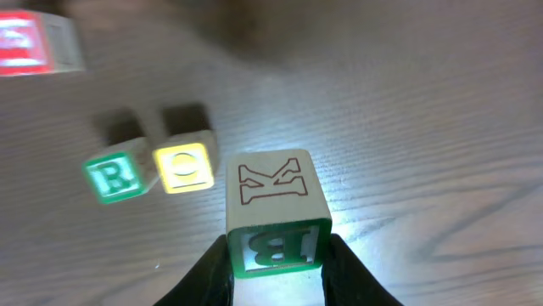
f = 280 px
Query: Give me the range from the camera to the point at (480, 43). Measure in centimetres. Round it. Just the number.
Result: 18
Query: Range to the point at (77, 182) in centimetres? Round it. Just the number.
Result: 20
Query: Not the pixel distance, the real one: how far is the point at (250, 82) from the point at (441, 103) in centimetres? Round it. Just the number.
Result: 13
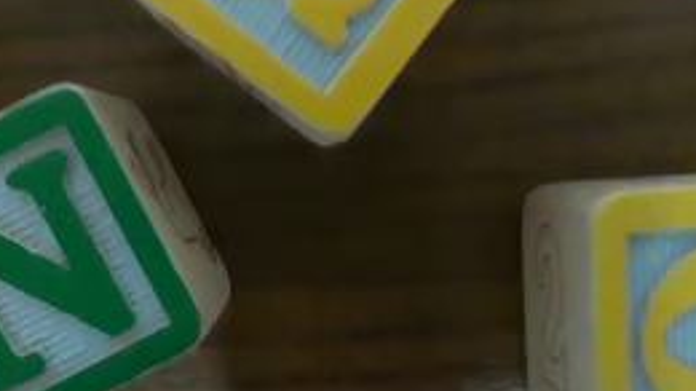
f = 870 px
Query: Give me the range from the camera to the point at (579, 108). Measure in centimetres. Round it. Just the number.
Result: 12
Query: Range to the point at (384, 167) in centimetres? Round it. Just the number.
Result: 12
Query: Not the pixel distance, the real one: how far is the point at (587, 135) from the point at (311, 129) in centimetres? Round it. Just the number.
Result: 5
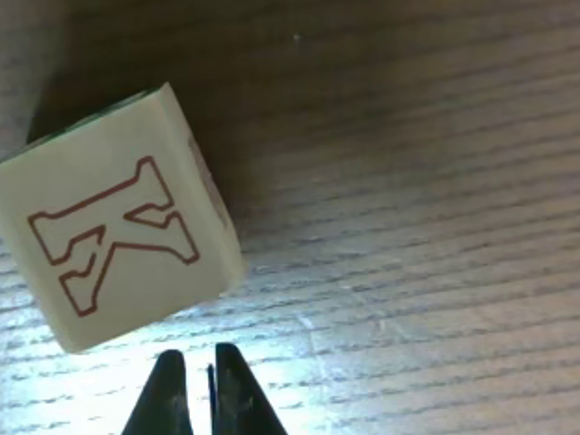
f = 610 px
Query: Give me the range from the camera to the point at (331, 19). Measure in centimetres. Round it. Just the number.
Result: 11
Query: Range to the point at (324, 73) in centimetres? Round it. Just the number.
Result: 11
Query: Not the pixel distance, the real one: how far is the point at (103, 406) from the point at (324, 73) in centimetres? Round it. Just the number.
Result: 8
